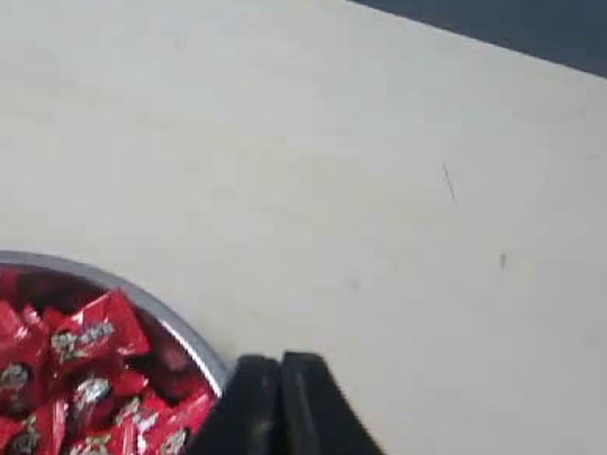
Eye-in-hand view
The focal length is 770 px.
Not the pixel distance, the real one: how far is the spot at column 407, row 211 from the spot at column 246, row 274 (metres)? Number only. 0.099
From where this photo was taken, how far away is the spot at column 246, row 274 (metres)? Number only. 0.388
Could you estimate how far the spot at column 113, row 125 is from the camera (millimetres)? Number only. 443
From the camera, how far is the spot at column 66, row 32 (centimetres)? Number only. 49.0
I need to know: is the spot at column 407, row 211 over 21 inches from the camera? No
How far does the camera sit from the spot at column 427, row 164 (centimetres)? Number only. 44.9
